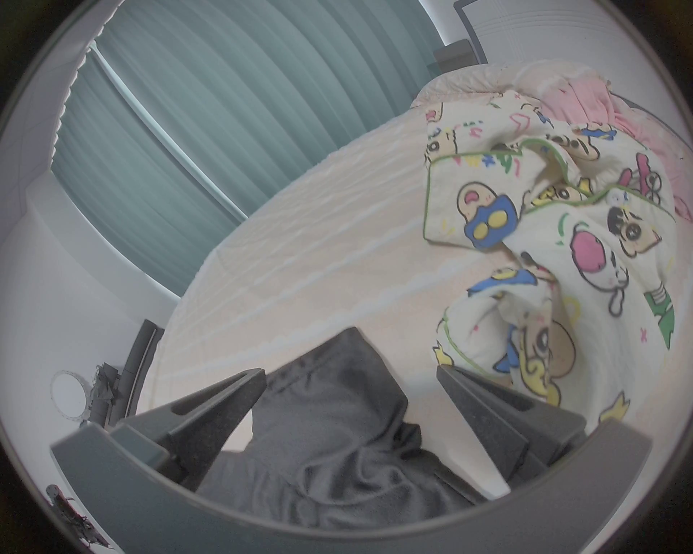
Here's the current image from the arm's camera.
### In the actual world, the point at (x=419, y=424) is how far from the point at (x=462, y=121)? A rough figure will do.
About 8 in.

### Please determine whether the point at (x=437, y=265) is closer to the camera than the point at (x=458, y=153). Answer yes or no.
No.

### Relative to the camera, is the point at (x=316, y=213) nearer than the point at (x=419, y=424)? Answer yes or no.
No.

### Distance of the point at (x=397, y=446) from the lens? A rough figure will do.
About 3 in.

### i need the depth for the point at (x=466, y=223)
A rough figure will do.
About 5 in.

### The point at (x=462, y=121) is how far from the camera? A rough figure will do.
About 4 in.

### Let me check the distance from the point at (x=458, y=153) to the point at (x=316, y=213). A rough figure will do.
About 13 in.

